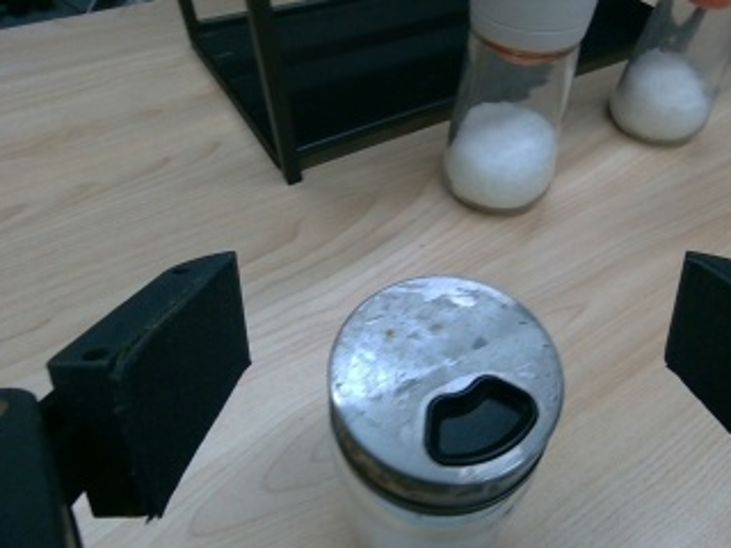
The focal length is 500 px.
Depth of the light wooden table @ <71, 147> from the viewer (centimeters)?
31.3
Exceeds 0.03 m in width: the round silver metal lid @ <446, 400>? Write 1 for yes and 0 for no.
1
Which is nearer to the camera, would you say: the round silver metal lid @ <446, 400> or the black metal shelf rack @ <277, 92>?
round silver metal lid
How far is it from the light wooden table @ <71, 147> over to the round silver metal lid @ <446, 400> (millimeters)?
327
